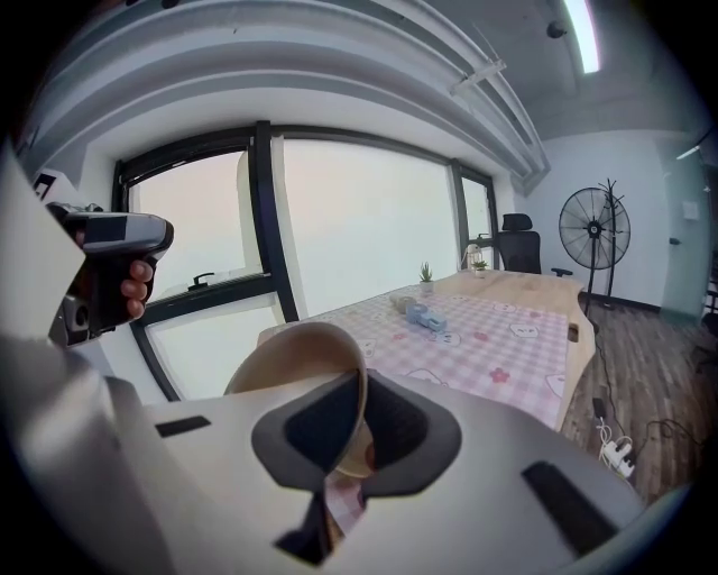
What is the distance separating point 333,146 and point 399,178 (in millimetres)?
564

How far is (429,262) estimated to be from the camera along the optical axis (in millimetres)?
1459

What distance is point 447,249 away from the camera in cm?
156.9

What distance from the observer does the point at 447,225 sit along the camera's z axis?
1.528 metres

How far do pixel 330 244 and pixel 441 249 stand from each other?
108.5 cm

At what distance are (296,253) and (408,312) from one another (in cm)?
73.6

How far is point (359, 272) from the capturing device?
1144 mm

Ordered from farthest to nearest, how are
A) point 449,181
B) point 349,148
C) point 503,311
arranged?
point 449,181
point 349,148
point 503,311

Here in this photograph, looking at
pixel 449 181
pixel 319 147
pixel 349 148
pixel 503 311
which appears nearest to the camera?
pixel 503 311

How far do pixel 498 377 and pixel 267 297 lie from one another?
3.291 feet

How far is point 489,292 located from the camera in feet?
2.105

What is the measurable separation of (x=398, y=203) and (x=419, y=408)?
4.536 feet

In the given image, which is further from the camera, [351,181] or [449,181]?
[449,181]

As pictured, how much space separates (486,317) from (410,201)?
3.751 feet

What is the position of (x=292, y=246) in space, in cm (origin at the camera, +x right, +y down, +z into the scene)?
(-40.6, -23.6, 91.5)

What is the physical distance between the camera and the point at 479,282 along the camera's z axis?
802mm

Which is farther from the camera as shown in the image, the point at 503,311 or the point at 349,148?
the point at 349,148

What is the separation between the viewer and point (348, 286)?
3.674 ft

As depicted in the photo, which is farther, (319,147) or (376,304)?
(319,147)

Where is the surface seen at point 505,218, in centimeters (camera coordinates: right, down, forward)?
(147.3, -71.8, 137.7)

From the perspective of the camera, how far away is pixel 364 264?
115.1 centimetres

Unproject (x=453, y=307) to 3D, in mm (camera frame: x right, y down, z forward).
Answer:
(325, 70, 564)

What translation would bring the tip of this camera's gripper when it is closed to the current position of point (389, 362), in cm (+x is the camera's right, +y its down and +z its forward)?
(6.3, 10.4, 23.1)

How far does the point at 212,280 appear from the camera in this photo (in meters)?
0.736

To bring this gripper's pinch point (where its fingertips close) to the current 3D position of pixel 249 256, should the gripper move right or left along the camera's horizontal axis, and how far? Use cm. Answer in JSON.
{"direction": "left", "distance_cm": 61.2}

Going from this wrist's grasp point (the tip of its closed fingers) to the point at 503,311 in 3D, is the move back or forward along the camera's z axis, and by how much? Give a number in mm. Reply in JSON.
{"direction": "forward", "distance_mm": 350}

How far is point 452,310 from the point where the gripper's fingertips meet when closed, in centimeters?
53.6
